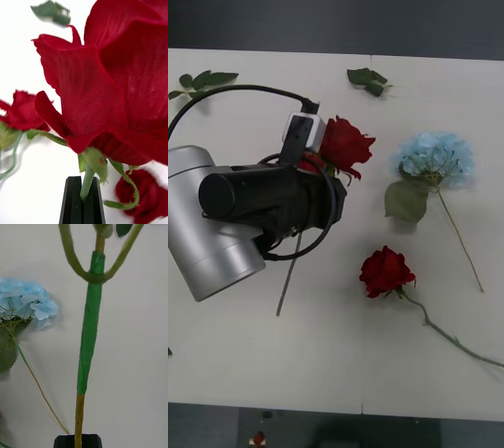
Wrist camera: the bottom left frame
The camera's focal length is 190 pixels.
distance camera to point <1, 363> (mm): 363
Distance (point <145, 249>, the blue flower seen at <7, 302>) (mm): 249
the blue flower seen at <7, 302> z-depth (mm): 306
distance between point <119, 327> and point <141, 438> (mm): 196
point <119, 327> range from camera (mm): 341
